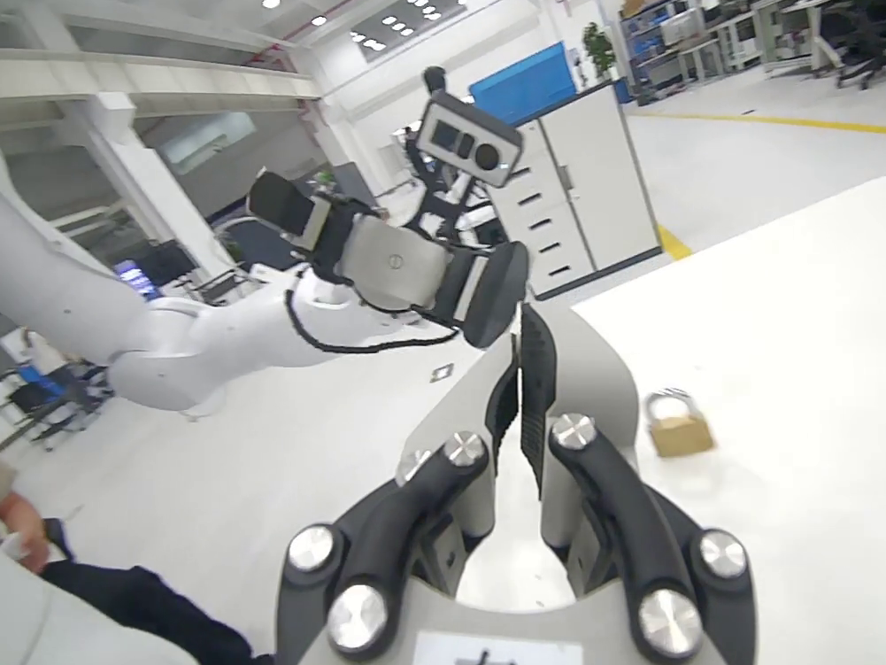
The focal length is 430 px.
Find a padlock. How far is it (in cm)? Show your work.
Location: (680, 425)
Opposite edges: (649, 432), (703, 414)
Size in the image = √((703 − 649)² + (432 − 414)²) = 57 px
True size ≈ 4.1 cm
Distance from the camera = focal length × true size ÷ size in the image = 430 × 4.1 ÷ 57 = 30.9 cm
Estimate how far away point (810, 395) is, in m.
0.314
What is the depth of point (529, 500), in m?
0.363
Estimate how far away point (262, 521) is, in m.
1.867
